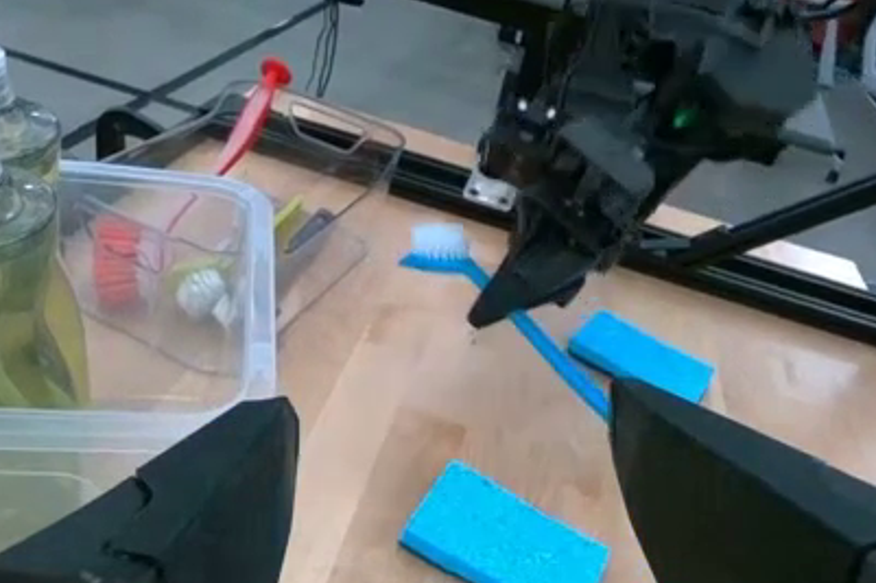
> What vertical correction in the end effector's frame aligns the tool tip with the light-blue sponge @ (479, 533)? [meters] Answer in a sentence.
The TCP, moving up or down in the gripper's frame to center on the light-blue sponge @ (479, 533), needs to go 0.208 m down.
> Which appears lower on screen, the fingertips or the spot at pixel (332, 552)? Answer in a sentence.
In the image, the spot at pixel (332, 552) appears lower than the fingertips.
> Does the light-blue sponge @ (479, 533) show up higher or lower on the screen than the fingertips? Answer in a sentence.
In the picture, the light-blue sponge @ (479, 533) appears lower than the fingertips.
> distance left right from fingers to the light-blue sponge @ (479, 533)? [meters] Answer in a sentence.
Seen from the wrist camera, the light-blue sponge @ (479, 533) is offset from the fingertips by 0.043 m to the right.
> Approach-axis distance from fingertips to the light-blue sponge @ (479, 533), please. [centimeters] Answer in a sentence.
Moving straight along its axis, the tool tip reaches the level of the light-blue sponge @ (479, 533) after 22.2 cm.
